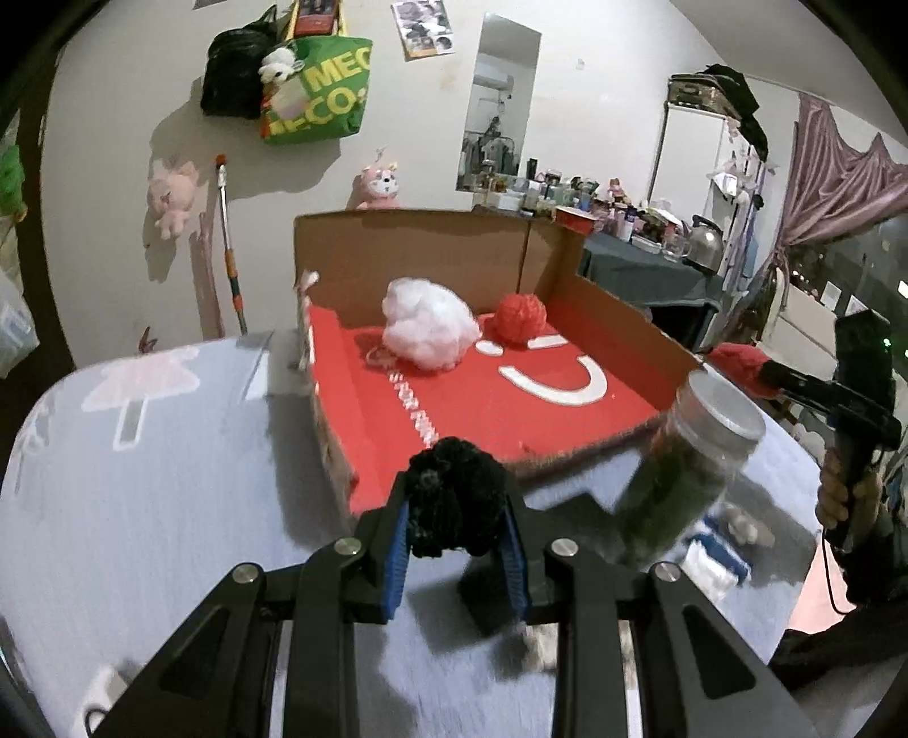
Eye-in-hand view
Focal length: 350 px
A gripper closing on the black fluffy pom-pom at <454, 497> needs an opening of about 3 cm.
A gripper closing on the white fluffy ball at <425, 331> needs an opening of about 9 cm.
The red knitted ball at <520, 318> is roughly 6 cm across.
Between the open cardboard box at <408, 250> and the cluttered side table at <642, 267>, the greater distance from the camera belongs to the cluttered side table.
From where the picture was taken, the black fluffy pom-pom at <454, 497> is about 9 cm away.
